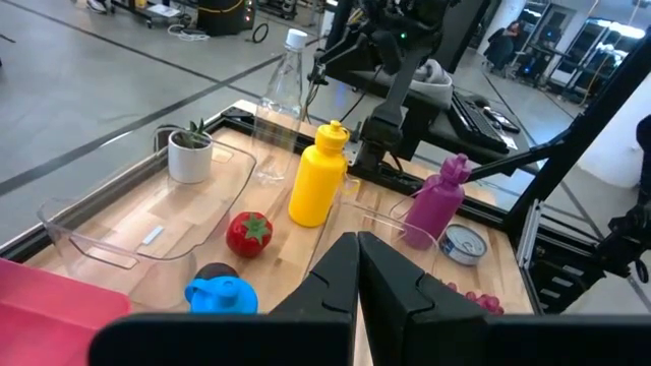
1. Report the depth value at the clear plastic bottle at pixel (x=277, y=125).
Approx. 0.587 meters
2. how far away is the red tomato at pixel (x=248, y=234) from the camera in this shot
Approx. 0.470 meters
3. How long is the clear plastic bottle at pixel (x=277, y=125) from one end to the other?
Approx. 0.288 meters
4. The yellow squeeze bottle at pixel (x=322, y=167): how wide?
Approx. 0.076 meters
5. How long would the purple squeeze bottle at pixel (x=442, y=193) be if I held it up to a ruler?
Approx. 0.154 meters
